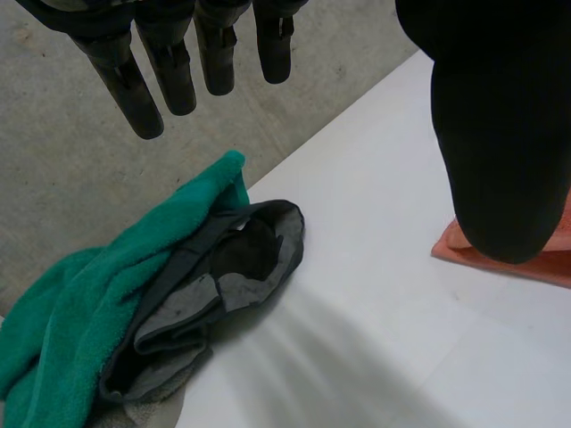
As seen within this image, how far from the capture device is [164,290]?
33.4 centimetres

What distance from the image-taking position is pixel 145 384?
0.305m

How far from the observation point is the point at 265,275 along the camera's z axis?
363mm

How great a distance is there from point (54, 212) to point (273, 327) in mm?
461

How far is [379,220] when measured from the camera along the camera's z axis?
370 mm

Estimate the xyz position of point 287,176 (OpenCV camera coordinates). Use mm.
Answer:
(2, -75, 644)

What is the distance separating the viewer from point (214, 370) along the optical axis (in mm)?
326

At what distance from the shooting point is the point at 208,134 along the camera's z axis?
66.5 centimetres

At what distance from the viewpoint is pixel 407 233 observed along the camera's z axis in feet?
1.086

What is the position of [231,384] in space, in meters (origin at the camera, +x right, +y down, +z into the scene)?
(-0.048, 0.145, 0.302)

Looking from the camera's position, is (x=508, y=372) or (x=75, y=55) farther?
(x=75, y=55)

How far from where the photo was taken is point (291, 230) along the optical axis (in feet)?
1.374

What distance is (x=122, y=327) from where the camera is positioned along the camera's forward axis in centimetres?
31.0

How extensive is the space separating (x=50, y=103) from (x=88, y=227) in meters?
0.208

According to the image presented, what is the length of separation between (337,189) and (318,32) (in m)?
0.425

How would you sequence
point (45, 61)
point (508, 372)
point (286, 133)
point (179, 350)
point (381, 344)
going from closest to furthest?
point (508, 372), point (381, 344), point (179, 350), point (45, 61), point (286, 133)

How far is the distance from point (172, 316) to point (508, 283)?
270mm

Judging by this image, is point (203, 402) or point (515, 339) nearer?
point (515, 339)

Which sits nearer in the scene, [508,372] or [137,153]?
[508,372]

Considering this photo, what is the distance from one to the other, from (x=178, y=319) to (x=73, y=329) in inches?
4.63

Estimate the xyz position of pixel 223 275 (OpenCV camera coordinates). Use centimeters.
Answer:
(-6.2, 5.7, 34.4)

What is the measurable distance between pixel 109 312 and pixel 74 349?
0.063 m

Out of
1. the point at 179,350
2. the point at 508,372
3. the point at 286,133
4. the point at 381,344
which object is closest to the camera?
the point at 508,372
